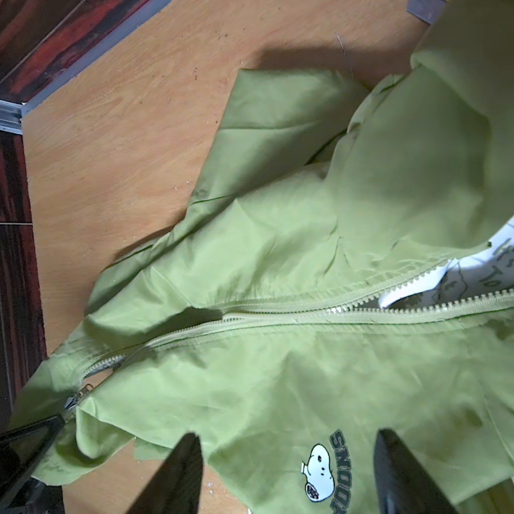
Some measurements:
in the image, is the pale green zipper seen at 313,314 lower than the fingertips No
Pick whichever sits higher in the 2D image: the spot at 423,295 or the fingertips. The spot at 423,295
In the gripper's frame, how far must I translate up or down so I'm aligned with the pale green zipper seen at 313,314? Down: 1.8 inches
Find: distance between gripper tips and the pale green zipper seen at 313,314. Approx. 5.3 inches
